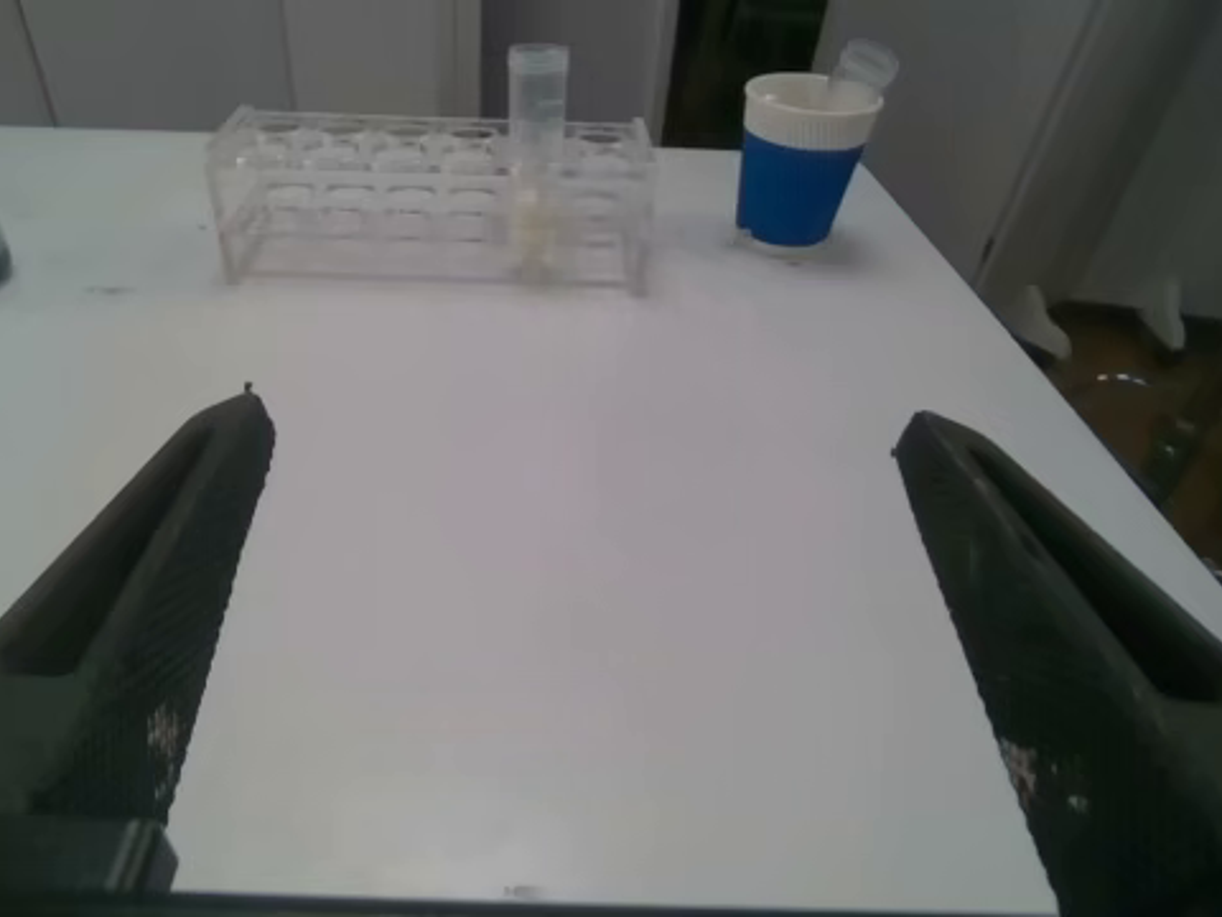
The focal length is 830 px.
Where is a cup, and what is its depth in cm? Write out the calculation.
Position in the image: (808, 126)
Edges: (757, 246), (822, 75)
Size in the image = √((822 − 757)² + (246 − 75)²) = 183 px
True size ≈ 10.7 cm
Distance = focal length × true size / size in the image = 830 × 10.7 / 183 = 48.5 cm
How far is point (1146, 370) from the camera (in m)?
1.671
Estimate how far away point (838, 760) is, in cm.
24.7
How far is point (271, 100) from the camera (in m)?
1.331
